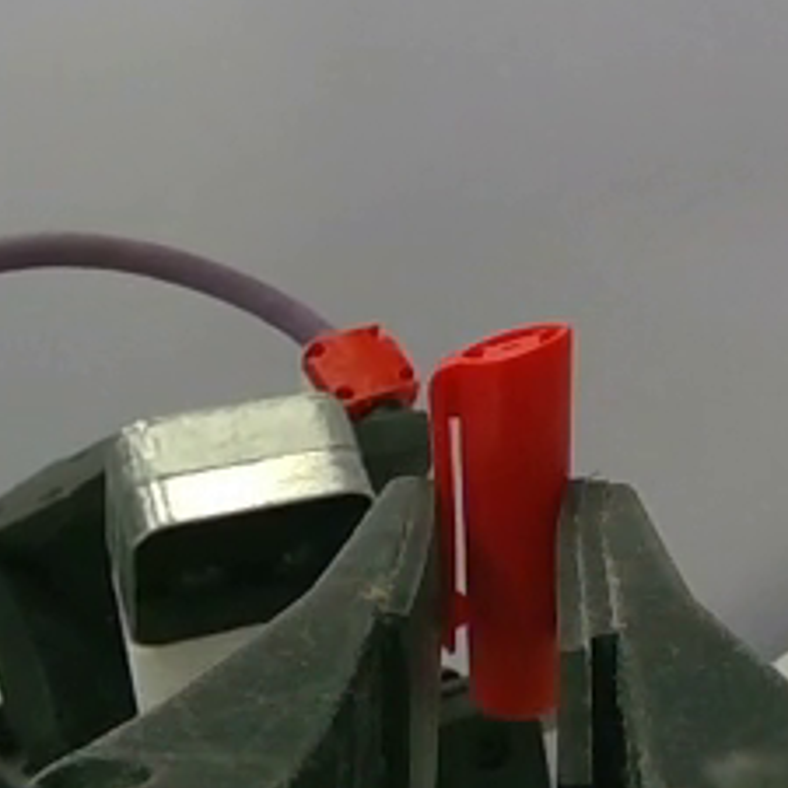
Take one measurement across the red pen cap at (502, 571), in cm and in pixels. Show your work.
Real size ≈ 4.1 cm
Opposite edges: (502, 334), (502, 719)
Size in pixels = 719 - 334 = 385 px
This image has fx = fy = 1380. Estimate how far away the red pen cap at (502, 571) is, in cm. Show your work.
Depth = focal length * real size / size in pixels = 1380 * 4.1 / 385 = 14.7 cm
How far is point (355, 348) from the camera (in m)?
0.271
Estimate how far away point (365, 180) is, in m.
0.758
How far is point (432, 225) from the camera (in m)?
0.771
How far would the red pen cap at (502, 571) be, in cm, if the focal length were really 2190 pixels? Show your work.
Depth = focal length * real size / size in pixels = 2190 * 4.1 / 385 = 23.3 cm
